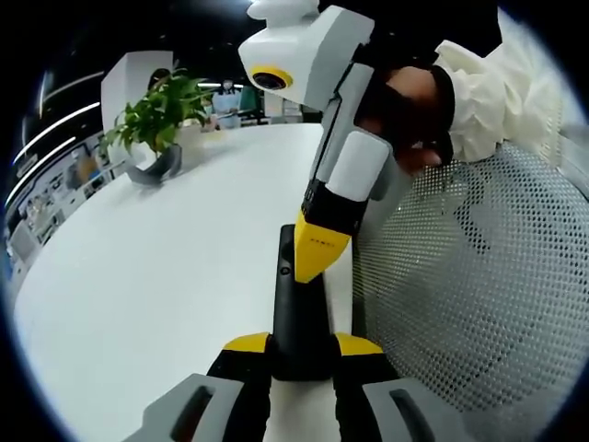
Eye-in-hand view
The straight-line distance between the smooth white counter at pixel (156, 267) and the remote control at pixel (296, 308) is 0.174 m.
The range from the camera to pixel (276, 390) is 0.094 m.
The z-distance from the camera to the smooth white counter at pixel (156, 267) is 0.174 m.
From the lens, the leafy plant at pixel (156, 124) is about 0.346 m away.
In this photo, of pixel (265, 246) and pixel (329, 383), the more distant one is pixel (265, 246).
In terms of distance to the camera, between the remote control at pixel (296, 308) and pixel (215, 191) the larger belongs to pixel (215, 191).
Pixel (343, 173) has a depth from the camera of 0.074 m.
